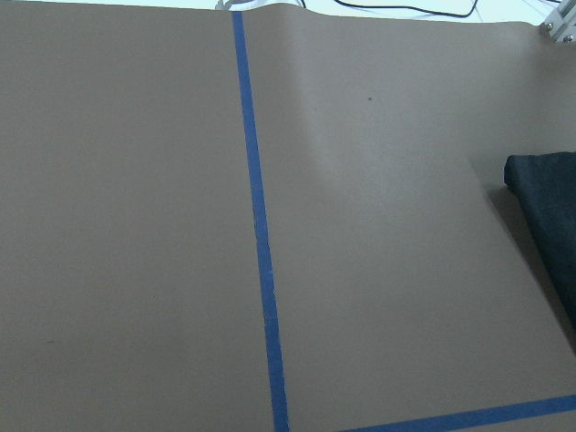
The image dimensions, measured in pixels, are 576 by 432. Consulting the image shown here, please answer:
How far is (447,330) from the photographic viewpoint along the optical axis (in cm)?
31.8

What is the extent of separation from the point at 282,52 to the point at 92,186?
0.224m

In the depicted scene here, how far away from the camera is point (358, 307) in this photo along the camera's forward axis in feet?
1.035

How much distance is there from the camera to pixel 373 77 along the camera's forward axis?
42.9 centimetres

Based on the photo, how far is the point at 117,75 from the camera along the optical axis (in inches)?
14.88

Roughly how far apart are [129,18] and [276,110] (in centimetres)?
17.3

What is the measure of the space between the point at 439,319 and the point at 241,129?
22.5 cm

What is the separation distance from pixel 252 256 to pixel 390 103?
0.212 meters

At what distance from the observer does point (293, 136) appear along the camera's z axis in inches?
14.89

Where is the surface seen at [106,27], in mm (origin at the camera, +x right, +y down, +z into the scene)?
(-172, -178, 402)

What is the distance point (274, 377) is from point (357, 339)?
0.215 feet

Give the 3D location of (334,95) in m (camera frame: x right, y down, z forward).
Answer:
(0.045, -0.116, 0.409)

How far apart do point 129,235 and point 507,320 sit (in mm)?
296

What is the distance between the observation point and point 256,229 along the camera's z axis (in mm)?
331

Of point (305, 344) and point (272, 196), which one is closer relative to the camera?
point (305, 344)

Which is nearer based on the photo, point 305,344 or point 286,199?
point 305,344

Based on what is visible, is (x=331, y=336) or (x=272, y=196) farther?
(x=272, y=196)

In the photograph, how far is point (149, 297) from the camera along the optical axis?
29.5 centimetres

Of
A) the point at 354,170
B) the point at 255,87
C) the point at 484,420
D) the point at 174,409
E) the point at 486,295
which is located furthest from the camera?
the point at 255,87

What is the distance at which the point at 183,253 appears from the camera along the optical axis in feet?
1.028

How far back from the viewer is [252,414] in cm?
27.2

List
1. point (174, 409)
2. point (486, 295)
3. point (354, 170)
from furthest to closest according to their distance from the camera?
point (354, 170), point (486, 295), point (174, 409)

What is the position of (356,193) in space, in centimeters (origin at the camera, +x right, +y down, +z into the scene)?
(5.9, -1.9, 36.1)
